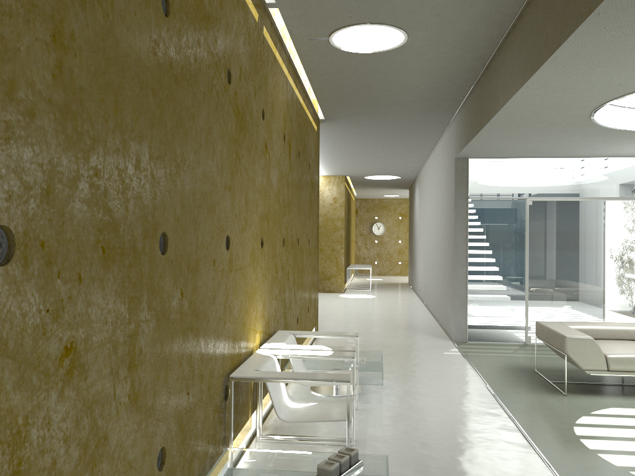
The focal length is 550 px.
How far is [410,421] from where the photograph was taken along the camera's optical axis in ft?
14.7

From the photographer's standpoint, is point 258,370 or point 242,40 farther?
point 242,40

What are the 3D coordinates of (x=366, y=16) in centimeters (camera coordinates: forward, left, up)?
(449, -40, 181)

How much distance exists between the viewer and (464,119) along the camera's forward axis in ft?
23.8

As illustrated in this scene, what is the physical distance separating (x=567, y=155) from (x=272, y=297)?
5.22m

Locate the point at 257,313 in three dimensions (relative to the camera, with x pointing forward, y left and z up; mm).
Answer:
(4121, 453, -565)

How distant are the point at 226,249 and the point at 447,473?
1981mm

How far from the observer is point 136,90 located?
2.03 m

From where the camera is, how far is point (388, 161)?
12.6m

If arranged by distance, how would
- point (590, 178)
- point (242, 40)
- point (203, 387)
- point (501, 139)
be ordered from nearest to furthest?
1. point (203, 387)
2. point (242, 40)
3. point (501, 139)
4. point (590, 178)

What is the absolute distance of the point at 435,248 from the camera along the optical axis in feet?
34.8

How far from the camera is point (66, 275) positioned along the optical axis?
1.58 metres

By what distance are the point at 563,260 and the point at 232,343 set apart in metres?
6.03

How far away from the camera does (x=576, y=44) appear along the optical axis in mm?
3424

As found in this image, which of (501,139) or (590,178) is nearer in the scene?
(501,139)

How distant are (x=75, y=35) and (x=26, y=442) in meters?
1.14

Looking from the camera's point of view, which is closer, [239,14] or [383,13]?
[239,14]

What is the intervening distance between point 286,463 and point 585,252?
6438 millimetres

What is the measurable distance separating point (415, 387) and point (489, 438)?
1466mm

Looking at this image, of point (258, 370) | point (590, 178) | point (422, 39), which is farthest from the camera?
point (590, 178)

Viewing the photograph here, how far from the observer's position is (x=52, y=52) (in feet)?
4.93

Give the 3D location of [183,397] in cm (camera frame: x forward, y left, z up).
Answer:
(255, 62, -74)

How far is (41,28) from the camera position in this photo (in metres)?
1.45
